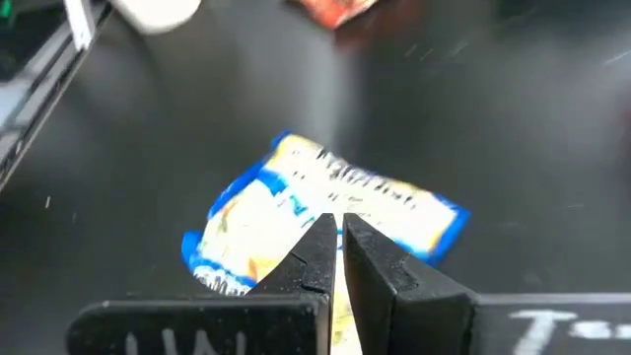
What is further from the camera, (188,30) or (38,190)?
(188,30)

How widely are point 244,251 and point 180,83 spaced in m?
0.239

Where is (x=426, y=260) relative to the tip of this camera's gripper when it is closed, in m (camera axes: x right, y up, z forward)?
(0.053, -0.030, 0.073)

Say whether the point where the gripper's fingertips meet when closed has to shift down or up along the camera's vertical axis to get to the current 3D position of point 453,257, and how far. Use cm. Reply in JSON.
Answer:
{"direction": "down", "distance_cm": 3.1}

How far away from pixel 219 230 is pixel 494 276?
16.2 centimetres

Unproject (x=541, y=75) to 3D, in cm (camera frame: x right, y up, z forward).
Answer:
(18.3, 8.0, 25.5)

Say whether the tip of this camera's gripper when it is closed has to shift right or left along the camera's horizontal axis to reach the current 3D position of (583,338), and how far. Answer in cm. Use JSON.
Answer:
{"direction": "right", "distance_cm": 1.9}

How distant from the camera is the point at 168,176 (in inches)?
10.76

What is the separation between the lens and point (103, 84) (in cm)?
37.4

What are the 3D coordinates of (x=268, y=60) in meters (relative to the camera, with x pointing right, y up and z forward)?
(-0.048, 0.120, 0.336)

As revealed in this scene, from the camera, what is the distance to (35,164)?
31.6 centimetres

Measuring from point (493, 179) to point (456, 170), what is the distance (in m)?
0.024

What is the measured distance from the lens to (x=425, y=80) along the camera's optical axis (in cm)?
27.7

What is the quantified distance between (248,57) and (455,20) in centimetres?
21.4

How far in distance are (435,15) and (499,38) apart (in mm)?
70

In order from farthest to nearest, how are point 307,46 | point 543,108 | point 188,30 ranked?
point 188,30
point 307,46
point 543,108

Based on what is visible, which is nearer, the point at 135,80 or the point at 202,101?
the point at 202,101

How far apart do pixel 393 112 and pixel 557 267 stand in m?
0.151

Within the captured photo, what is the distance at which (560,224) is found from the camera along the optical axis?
0.191 metres

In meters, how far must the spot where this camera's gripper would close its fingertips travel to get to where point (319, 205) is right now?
0.084

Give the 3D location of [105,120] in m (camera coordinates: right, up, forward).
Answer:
(-0.218, 0.057, 0.333)

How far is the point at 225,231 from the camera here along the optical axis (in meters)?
0.189

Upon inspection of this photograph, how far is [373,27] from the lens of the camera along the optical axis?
333 mm

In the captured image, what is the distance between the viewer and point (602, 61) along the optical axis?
9.90 inches

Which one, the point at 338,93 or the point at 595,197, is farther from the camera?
the point at 338,93

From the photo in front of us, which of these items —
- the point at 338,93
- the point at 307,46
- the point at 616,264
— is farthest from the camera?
the point at 307,46

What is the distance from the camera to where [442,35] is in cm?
30.5
